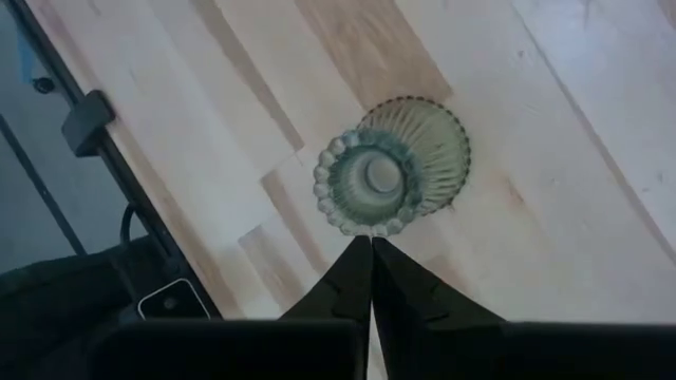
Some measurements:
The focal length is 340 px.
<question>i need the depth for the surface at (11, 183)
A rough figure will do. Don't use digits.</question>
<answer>One hundred seventy centimetres.</answer>
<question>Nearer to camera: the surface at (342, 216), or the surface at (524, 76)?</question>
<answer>The surface at (342, 216).</answer>
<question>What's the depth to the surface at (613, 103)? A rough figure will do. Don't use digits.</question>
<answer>Sixteen centimetres.</answer>
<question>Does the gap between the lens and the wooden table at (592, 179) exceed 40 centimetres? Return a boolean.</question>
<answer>False</answer>
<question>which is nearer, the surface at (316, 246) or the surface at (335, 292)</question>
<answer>The surface at (335, 292).</answer>
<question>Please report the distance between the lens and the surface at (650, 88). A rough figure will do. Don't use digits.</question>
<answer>Fifteen centimetres.</answer>
